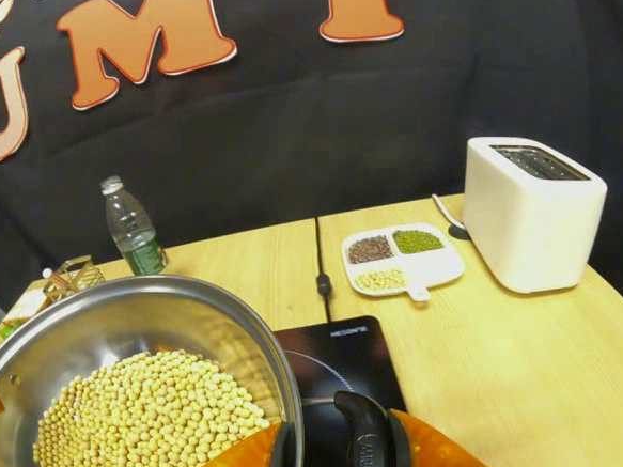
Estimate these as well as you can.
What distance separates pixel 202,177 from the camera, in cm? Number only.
63.9
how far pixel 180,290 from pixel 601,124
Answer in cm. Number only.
90.0
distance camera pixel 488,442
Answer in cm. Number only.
19.6
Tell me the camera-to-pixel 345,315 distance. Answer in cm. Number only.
38.0
